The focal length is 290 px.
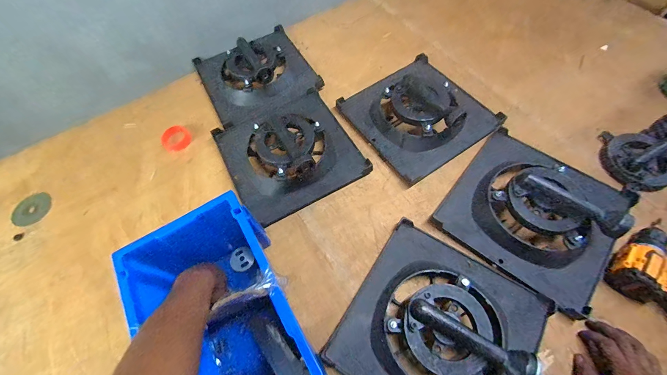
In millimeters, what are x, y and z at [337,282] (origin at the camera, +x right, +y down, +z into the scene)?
(8, 185, 568)

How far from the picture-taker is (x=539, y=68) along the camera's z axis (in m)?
0.818

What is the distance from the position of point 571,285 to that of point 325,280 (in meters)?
0.442

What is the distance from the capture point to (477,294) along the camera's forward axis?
50.7 centimetres

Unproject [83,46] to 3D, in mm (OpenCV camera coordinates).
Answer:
(-614, -346, 712)

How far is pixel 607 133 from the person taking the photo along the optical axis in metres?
0.675

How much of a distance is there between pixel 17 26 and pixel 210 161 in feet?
1.568

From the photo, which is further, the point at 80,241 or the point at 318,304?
the point at 80,241

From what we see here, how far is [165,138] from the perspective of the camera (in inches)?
29.65

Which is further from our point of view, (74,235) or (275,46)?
(275,46)

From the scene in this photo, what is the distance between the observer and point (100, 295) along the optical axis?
0.592 m

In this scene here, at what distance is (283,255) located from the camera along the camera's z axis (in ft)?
1.975

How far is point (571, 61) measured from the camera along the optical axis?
79.0 centimetres

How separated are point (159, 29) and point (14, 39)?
289 mm

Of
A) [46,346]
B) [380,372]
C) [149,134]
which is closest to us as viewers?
[380,372]

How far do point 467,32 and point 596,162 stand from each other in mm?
526

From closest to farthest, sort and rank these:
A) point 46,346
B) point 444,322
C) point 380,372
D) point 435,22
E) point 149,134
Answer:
point 444,322 < point 380,372 < point 46,346 < point 149,134 < point 435,22

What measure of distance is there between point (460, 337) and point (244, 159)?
549 mm

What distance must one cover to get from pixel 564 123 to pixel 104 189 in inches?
45.49

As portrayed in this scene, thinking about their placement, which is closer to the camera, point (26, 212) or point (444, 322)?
point (444, 322)

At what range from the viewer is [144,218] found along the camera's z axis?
2.181ft

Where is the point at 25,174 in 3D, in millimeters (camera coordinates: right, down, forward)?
(-775, -34, 730)

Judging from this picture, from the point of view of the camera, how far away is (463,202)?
62.0 centimetres
